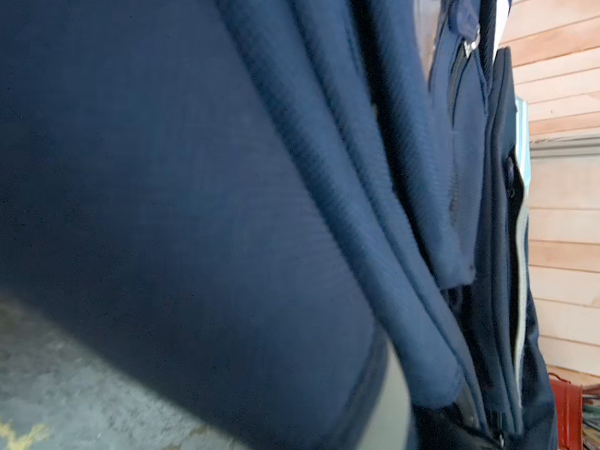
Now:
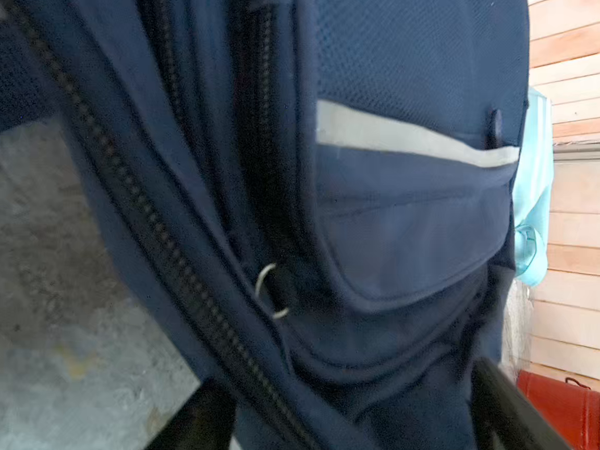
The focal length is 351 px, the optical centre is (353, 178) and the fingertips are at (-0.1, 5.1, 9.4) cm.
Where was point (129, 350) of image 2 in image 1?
[81, 414]
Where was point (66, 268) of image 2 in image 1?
[1, 336]
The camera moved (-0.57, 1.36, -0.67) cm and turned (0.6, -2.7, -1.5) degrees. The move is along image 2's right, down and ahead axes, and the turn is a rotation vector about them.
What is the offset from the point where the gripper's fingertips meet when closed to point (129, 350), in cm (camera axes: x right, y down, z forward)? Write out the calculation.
Match in image 1: (81, 414)
Lens distortion: small
Corrected for the turn = (81, 414) rotated by (-0.6, 2.7, 1.5) degrees = (99, 404)
Parallax in y = 404 − 350 = 54 px
Pixels from centre = 404 − 178 = 226 px
Depth = (focal length × move down − pixels from centre × move ahead) / parallax = (351 × 1.36 − 226 × (-0.67)) / 54 = (477.36 − (-151.42)) / 54 = 628.78 / 54 = 11.6 cm
Right of the camera ≈ -7.4 cm
Down from the camera ≈ 5.3 cm
From the fingertips = (right, down, depth) − fingertips = (-7.4, 5.3, 11.6) − (-0.1, 5.1, 9.4) = (-7.3, 0.2, 2.2) cm
Would closing now pinch that exact spot? no
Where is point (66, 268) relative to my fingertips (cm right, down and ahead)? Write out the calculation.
Match in image 1: (1, 336)
Lens distortion: small, but non-square pixels can throw off triangulation
Depth by eye ≈ 10.8 cm
Right of the camera ≈ -8.8 cm
Down from the camera ≈ 2.6 cm
From the fingertips = (right, down, depth) − fingertips = (-8.8, 2.6, 10.8) − (-0.1, 5.1, 9.4) = (-8.7, -2.5, 1.4) cm
Would closing now pinch that exact spot? no
